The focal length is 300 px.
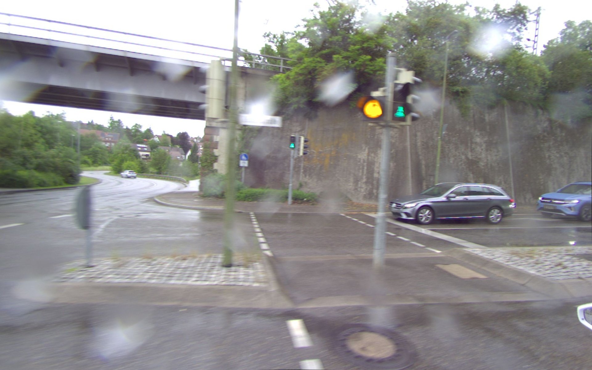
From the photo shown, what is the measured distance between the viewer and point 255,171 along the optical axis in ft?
61.2

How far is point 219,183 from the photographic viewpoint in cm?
1722

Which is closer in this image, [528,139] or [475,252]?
[475,252]

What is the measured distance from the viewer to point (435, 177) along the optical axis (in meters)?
15.1

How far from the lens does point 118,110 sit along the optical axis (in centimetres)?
2578

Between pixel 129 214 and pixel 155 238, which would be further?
pixel 129 214

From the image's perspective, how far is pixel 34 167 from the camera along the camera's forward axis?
30.4 m

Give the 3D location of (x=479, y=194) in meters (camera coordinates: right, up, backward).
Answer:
(6.67, -0.27, -11.18)

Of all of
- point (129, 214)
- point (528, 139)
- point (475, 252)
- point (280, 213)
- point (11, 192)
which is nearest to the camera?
point (475, 252)

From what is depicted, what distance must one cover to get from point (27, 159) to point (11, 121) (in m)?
5.98

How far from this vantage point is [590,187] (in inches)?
506

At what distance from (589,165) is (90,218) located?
2392 cm

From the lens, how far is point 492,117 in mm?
16529

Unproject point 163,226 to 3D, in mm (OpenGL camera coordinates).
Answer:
(-3952, -1110, -8876)

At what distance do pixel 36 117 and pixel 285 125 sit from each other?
36.6 meters

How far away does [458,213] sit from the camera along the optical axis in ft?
36.2

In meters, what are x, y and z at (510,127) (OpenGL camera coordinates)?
(11.80, 3.18, -16.88)

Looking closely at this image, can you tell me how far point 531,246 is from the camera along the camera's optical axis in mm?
6085

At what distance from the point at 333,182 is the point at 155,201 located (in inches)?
392

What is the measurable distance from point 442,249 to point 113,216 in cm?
1048

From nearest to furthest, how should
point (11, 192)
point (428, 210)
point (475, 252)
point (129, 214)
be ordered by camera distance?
point (475, 252)
point (428, 210)
point (129, 214)
point (11, 192)

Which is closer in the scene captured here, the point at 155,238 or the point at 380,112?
the point at 380,112

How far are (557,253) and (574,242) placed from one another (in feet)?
6.48
